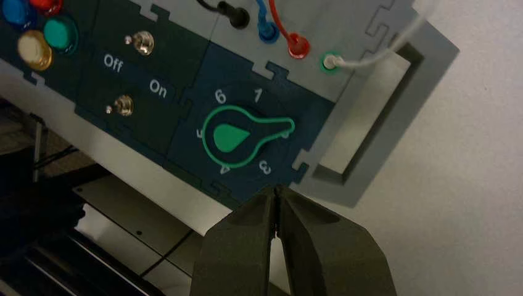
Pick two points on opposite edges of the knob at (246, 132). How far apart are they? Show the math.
Real span ~ 3.8 cm
Edges: (239, 167), (251, 114)
Span in pixels = sqrt((251 - 239)**2 + (167 - 114)**2) = 54 px
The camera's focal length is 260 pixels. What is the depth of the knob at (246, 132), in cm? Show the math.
Distance from the camera = focal length * real span / span in pixels = 260 * 3.8 / 54 = 18.3 cm
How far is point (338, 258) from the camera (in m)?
0.070
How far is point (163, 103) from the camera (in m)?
0.213
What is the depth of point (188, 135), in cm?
21.2
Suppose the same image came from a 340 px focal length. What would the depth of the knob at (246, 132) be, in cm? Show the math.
Distance from the camera = focal length * real span / span in pixels = 340 * 3.8 / 54 = 23.9 cm
